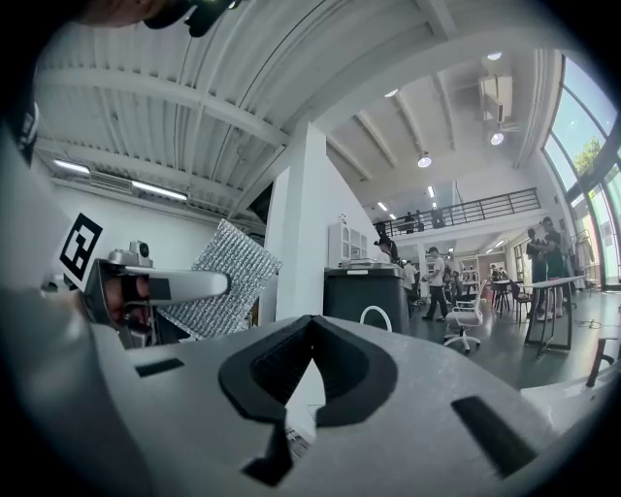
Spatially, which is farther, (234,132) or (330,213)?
(330,213)

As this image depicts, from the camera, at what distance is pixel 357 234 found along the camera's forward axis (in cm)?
290.2

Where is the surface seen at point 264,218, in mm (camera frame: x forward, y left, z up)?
(3506, 1231, 598)

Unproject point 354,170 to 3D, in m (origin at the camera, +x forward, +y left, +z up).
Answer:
(5.419, -1.637, 2.918)

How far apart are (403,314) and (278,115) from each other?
2214mm

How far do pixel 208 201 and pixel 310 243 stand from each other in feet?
11.114

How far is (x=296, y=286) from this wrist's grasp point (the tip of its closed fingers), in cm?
76.9

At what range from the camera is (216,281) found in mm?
128

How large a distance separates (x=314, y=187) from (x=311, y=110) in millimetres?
1001

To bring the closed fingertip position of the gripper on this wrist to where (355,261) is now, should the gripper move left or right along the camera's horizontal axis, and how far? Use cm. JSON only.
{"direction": "right", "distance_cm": 36.1}

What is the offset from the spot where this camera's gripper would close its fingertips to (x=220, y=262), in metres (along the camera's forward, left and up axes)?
(0.039, 0.096, 0.031)

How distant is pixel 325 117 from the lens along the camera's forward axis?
44.77 inches

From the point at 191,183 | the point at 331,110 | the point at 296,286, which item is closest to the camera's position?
the point at 296,286

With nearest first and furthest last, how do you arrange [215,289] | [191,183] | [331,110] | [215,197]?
1. [215,289]
2. [331,110]
3. [191,183]
4. [215,197]

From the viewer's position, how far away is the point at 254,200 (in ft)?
9.250

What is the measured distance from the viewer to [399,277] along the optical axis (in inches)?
31.48

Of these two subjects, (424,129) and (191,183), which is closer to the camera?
(191,183)

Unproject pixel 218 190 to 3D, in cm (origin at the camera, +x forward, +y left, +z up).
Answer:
(245.1, 183.9, 100.9)

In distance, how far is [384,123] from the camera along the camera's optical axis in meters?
3.646

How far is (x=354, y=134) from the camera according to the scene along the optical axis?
3999mm

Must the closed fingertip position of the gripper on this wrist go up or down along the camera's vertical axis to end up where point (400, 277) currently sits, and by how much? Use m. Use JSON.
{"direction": "down", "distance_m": 0.156}

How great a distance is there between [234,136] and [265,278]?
2232 millimetres

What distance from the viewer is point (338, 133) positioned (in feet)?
13.012

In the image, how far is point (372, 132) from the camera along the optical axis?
3.835 meters

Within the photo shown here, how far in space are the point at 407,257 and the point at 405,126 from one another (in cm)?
488.5

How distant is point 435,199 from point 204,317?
708.3 centimetres

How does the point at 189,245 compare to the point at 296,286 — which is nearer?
the point at 296,286
